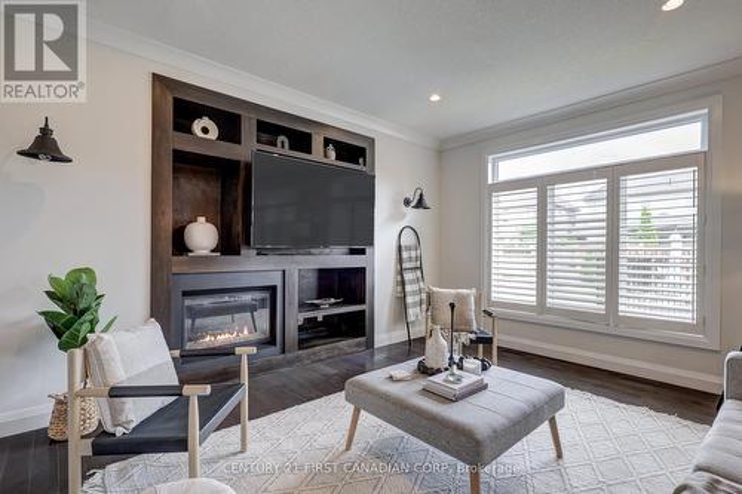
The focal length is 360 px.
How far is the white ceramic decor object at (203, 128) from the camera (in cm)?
334.1
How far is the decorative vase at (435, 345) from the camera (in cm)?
231.8
